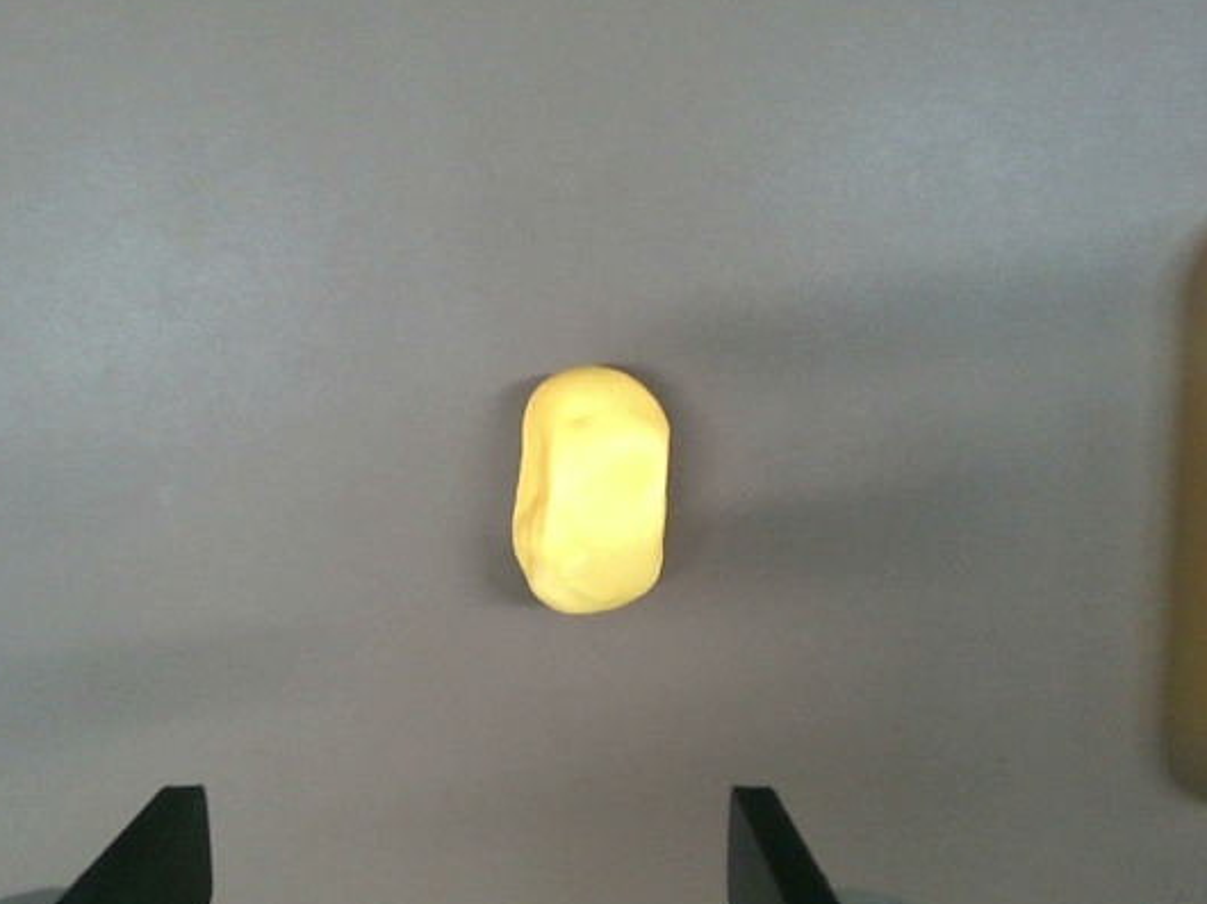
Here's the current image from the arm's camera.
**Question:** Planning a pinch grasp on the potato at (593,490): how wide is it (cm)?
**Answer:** 5.4 centimeters

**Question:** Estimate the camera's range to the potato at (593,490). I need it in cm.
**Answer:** 30.4 centimeters

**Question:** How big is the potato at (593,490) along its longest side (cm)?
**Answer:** 8.9 centimeters

